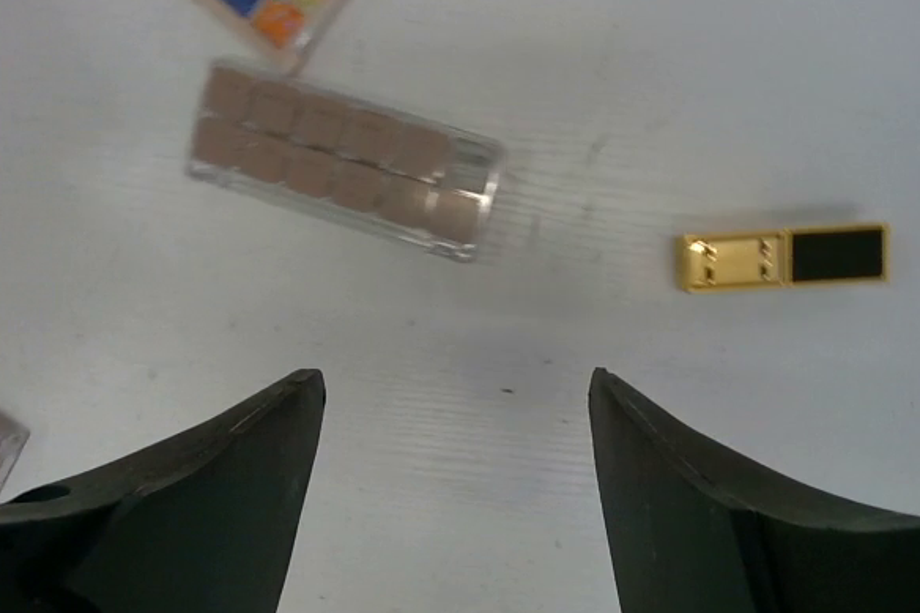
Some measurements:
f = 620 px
Prompt: In the left-right direction, how far is the long brown palette at column 347, row 161 from the fingers?
Response: Approximately 50 millimetres left.

Prompt: In the left-right direction, how far is the black-gold lipstick at column 783, row 257 from the fingers?
Response: Approximately 120 millimetres right.

Prompt: Tell me the along-axis distance from the gripper's tips to the long brown palette at column 347, row 161.
Response: Around 128 millimetres forward.

